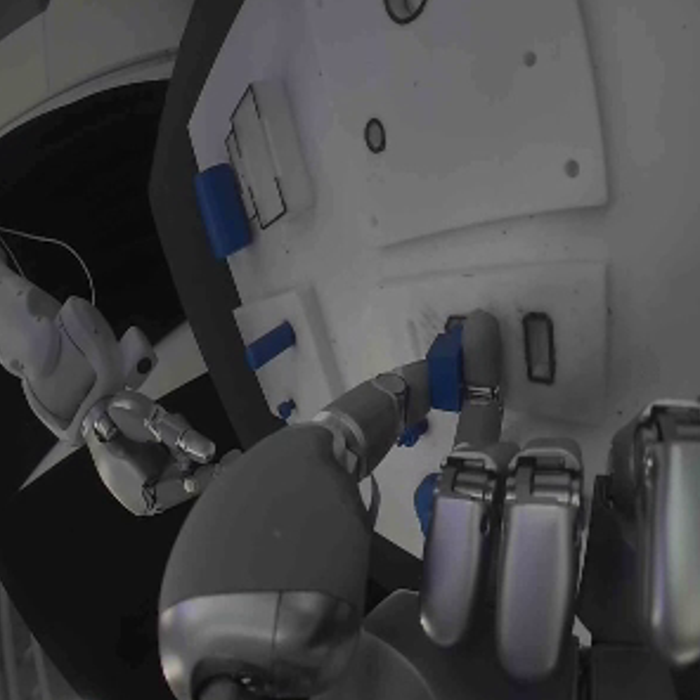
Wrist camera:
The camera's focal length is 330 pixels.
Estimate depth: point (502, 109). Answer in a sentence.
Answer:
In this image, the depth of point (502, 109) is roughly 8.7 centimetres.
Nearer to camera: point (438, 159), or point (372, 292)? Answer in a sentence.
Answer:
Of the two, point (438, 159) and point (372, 292), the one nearest the camera is point (438, 159).
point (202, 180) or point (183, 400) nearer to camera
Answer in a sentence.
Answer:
Looking at point (202, 180) and point (183, 400), what sits nearer the lens is point (202, 180).
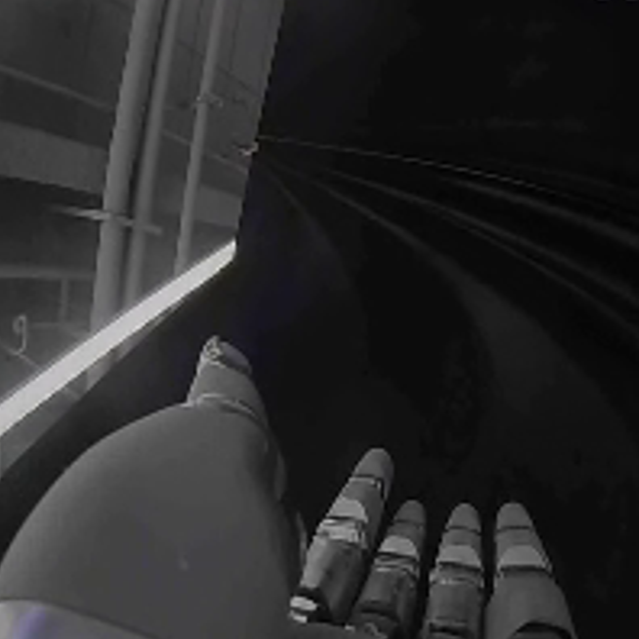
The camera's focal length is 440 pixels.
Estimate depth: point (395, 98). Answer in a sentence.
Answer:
In this image, the depth of point (395, 98) is roughly 115.1 centimetres.
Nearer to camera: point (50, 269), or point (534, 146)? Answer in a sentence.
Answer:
Of the two, point (50, 269) and point (534, 146), the one nearest the camera is point (534, 146).
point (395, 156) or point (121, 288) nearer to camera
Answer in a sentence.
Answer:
Looking at point (395, 156) and point (121, 288), what sits nearer the lens is point (395, 156).
